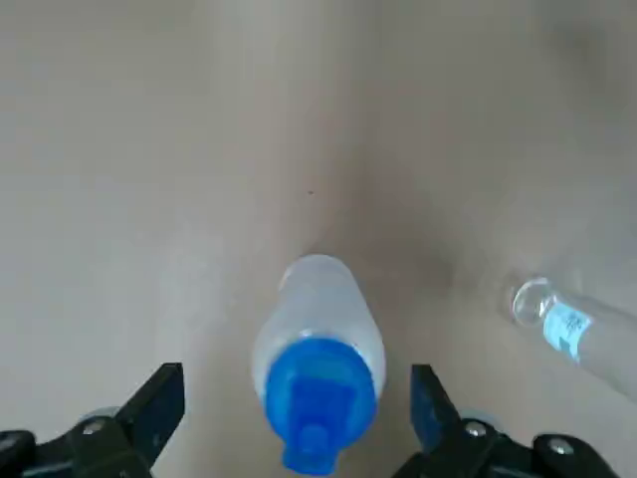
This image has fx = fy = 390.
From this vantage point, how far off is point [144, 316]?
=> 17.6 inches
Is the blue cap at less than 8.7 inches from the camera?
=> yes
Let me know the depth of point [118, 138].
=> 16.9 inches
